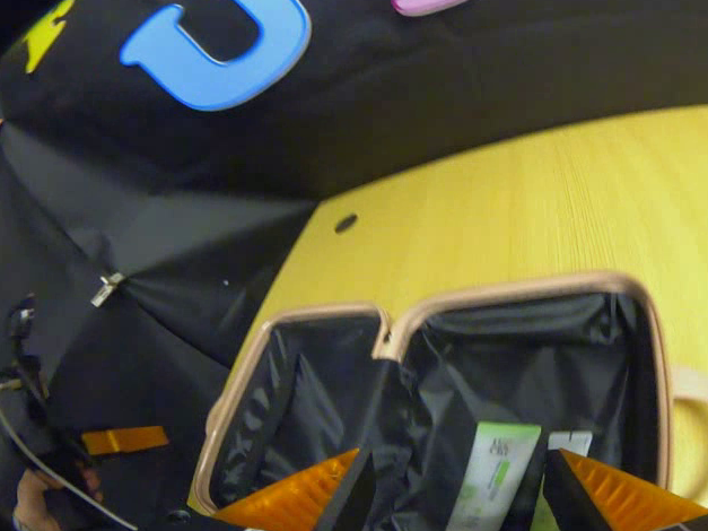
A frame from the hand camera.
The nearer to the camera, of the table seen at column 626, row 200 and pixel column 333, row 132, is the table seen at column 626, row 200.
In camera coordinates, the suitcase seen at column 514, row 359 has a depth of 289mm.
The actual distance between pixel column 237, row 123 and the suitcase seen at column 514, row 359 is close to 621mm.
Looking at pixel column 448, row 224 and pixel column 279, row 159, the one further back is pixel column 279, row 159.
Along the camera's viewing axis, pixel column 283, row 191 is 772mm out.
Along the camera's viewing axis, pixel column 579, row 90 is 428mm out.
Taking depth into account, the table seen at column 626, row 200 and pixel column 255, row 296 are 803mm apart.
In this image, the depth of pixel column 255, row 296 is roughly 875mm.
